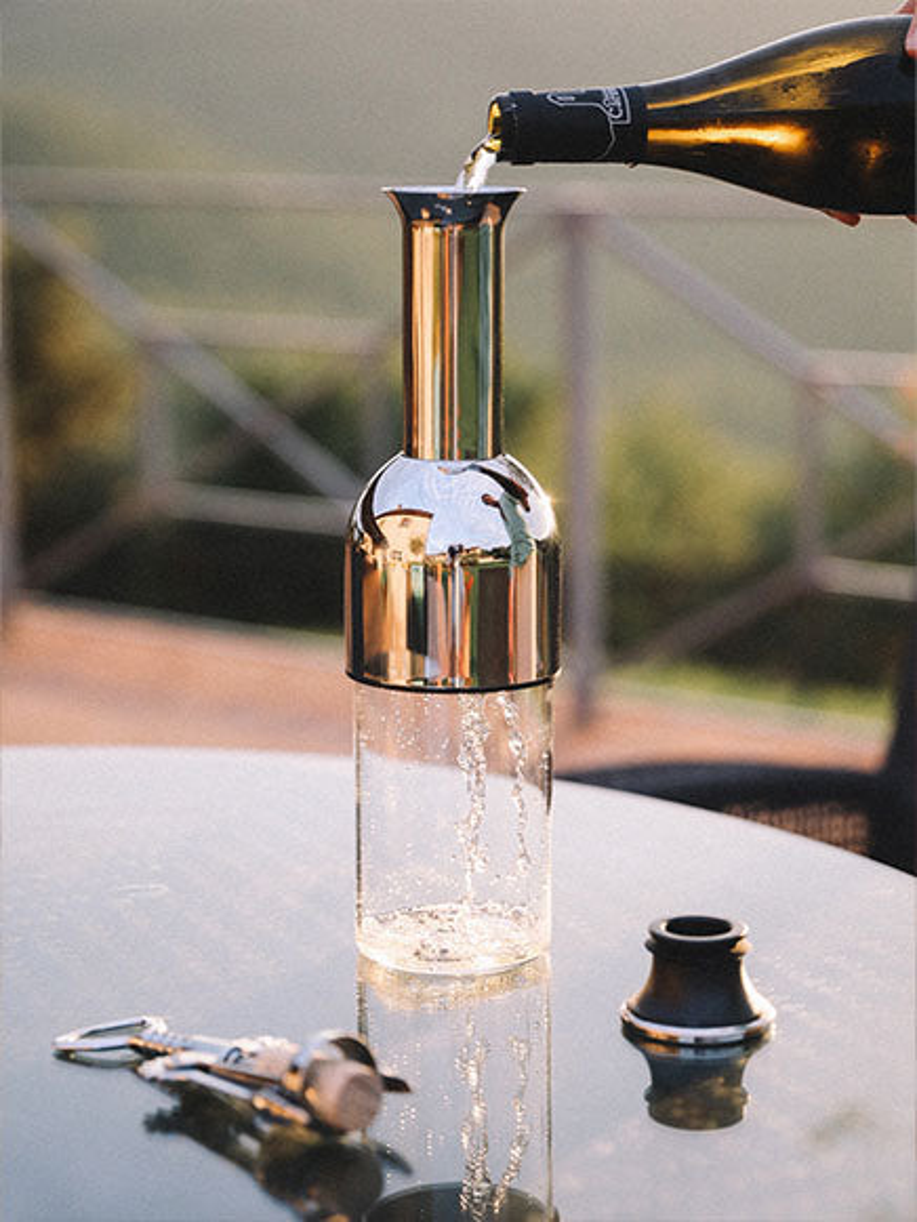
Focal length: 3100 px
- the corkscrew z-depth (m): 1.34
